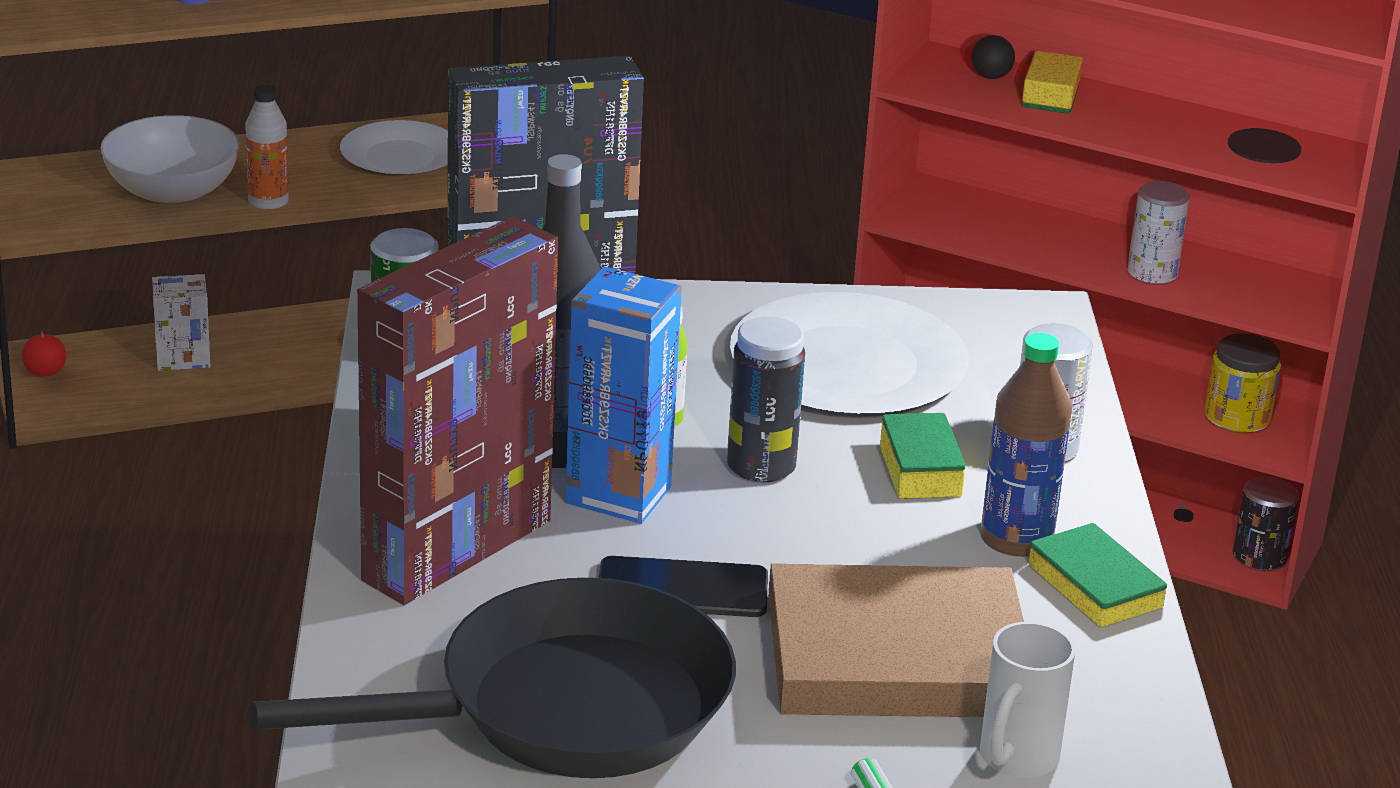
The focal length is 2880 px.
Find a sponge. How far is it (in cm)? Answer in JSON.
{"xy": [922, 455], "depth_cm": 267.7}
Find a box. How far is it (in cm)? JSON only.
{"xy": [887, 637], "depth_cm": 242.9}
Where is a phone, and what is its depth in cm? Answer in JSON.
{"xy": [697, 582], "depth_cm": 253.2}
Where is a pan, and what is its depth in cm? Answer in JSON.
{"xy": [562, 678], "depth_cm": 241.0}
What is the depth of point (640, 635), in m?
2.46
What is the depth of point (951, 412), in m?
2.81
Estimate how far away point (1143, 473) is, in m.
4.04
